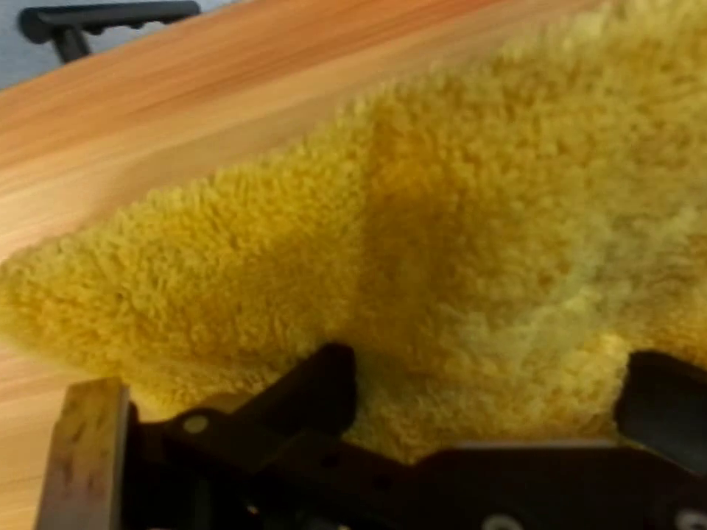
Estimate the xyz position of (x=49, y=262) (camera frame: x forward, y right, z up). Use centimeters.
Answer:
(13.1, -7.1, 0.1)

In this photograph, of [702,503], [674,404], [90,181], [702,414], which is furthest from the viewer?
[90,181]

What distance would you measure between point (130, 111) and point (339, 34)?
0.05 m

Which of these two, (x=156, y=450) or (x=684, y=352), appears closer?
(x=156, y=450)

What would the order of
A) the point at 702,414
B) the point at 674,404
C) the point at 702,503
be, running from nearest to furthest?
the point at 702,503
the point at 702,414
the point at 674,404

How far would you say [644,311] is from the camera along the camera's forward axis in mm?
119

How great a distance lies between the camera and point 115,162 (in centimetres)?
13.0

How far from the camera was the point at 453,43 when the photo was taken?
108 millimetres

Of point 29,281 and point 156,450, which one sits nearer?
point 156,450

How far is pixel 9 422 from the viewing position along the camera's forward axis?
6.81 inches

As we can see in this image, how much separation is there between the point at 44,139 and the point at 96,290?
37mm

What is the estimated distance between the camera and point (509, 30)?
0.10m

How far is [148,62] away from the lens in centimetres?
11.9

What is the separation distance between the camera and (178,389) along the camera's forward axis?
0.14m

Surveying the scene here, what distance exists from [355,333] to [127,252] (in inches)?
2.21

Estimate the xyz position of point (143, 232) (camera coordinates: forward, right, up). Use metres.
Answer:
(0.125, -0.047, 0.007)

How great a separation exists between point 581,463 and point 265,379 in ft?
0.20

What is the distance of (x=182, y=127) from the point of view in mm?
124

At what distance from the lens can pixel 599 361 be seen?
123 millimetres

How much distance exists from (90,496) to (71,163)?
0.08 metres

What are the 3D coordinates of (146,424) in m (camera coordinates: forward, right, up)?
(0.103, -0.038, -0.030)

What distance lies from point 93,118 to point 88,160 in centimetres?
1.0

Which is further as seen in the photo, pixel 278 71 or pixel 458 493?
pixel 278 71
